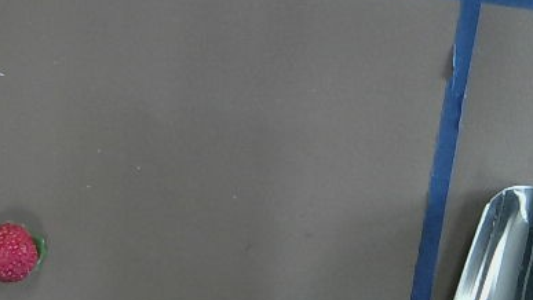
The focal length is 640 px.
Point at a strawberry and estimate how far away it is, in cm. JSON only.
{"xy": [8, 253], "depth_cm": 32.3}
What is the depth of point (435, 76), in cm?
32.8
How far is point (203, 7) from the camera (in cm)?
33.7
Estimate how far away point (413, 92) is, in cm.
32.9
